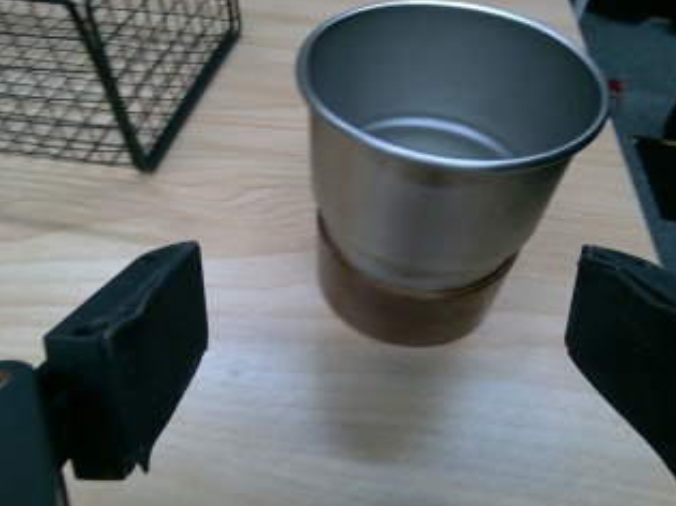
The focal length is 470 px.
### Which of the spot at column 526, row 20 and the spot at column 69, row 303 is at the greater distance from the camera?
the spot at column 69, row 303

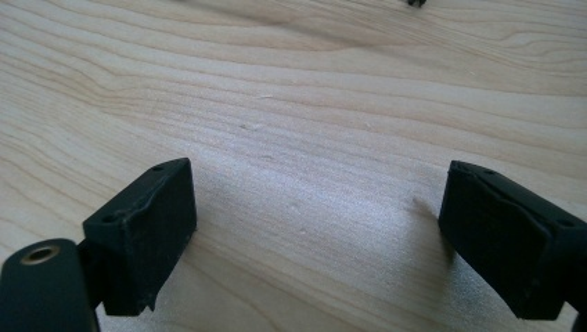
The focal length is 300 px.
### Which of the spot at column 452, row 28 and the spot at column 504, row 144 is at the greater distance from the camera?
the spot at column 452, row 28

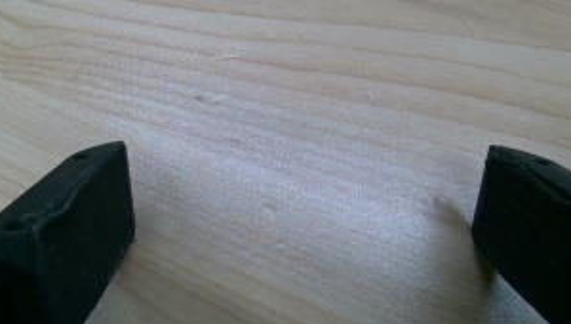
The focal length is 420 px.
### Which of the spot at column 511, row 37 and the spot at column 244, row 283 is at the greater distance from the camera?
the spot at column 511, row 37

